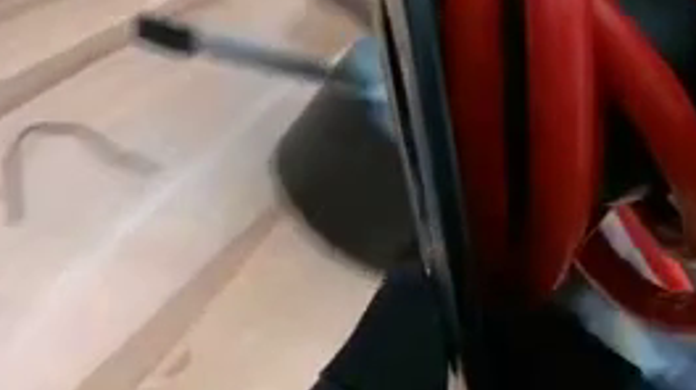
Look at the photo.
**Can you tell me whether pixel (602,164) or pixel (27,125) is closer to the camera? Reply in plain English.**
Closer: pixel (602,164)

**What is the distance between the camera and pixel (146,364), in inches? Reply in plain English.**
Roughly 12.5 inches.

**Pixel (612,125) — depth, in inches? Reply in plain English.**
Estimated at 3.6 inches.

